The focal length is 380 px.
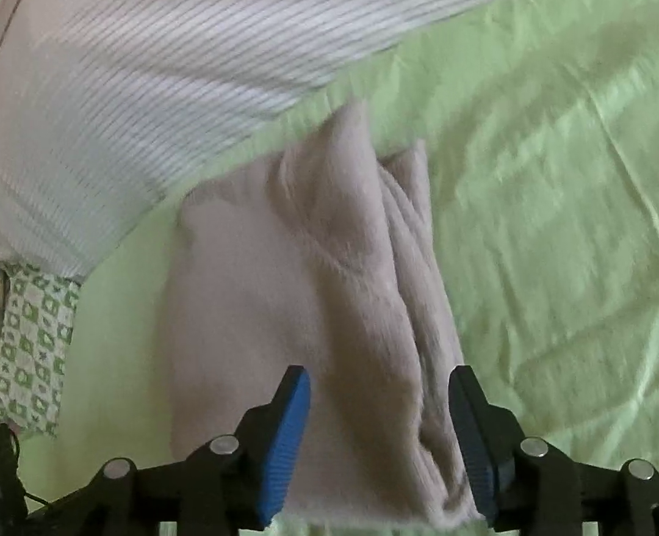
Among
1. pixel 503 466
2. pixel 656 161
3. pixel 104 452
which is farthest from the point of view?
pixel 104 452

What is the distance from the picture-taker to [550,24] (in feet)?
0.709

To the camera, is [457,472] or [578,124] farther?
[578,124]

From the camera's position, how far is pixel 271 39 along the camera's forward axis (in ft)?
0.988

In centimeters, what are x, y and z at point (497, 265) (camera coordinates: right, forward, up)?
(8.8, 18.6, 0.2)

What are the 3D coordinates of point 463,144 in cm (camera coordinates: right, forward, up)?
(9.0, 24.0, 8.7)

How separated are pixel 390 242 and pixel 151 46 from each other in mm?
307

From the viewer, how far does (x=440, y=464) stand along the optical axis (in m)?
0.136

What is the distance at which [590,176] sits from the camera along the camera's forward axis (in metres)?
0.168

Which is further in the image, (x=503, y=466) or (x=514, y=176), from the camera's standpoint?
(x=514, y=176)

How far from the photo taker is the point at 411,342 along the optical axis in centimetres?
16.4

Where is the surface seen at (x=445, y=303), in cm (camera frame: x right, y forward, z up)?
(5.8, 18.4, -1.8)

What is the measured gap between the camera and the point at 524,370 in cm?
15.6

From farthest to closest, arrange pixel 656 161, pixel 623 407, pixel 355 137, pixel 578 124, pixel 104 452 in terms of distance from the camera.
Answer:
pixel 104 452 > pixel 355 137 > pixel 578 124 > pixel 656 161 > pixel 623 407

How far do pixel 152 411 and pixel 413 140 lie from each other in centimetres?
37.1

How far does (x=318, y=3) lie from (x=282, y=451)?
0.337m

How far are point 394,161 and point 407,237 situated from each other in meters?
0.085

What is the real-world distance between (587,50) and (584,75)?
3.0 cm

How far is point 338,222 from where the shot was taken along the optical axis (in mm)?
219

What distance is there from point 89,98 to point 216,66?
161 millimetres

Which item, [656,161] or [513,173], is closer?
[656,161]

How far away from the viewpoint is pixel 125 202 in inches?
18.36

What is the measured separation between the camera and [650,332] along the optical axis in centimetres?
11.7
